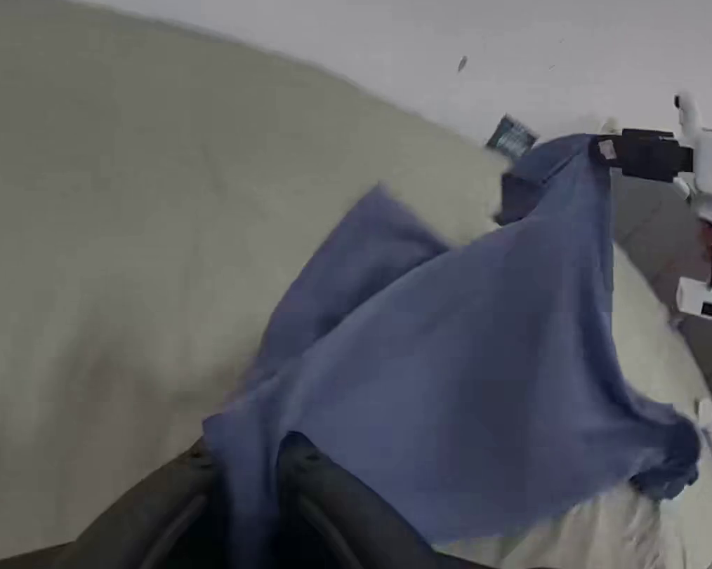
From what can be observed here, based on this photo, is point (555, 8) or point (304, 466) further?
point (555, 8)

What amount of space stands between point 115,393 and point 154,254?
0.104m

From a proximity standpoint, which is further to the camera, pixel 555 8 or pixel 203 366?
pixel 555 8

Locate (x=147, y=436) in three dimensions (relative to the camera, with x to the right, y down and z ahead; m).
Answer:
(-0.098, 0.077, 0.167)

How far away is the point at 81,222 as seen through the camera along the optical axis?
8.72 inches

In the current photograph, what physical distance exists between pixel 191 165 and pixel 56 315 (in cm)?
20.1

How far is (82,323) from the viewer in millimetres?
181

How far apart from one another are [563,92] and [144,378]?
4.676 feet

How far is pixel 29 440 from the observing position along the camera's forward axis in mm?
130

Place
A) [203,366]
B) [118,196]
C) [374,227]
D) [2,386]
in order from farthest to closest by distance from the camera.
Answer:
[374,227]
[118,196]
[203,366]
[2,386]

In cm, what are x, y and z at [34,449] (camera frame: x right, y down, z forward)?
(-14.0, 7.9, 12.9)

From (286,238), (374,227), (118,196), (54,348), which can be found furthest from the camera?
(374,227)

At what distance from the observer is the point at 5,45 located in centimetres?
32.1

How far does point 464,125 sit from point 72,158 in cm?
114.4

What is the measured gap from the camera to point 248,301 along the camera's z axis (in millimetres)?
258

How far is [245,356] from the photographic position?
22.9 cm

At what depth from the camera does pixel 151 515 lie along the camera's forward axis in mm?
65

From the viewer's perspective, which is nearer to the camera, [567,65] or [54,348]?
[54,348]

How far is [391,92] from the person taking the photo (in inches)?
41.07

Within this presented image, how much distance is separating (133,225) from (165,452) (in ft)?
0.530

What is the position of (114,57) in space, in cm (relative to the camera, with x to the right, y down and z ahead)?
(-32.5, -32.8, 43.0)

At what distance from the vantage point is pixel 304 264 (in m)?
0.314

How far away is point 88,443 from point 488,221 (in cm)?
63.1
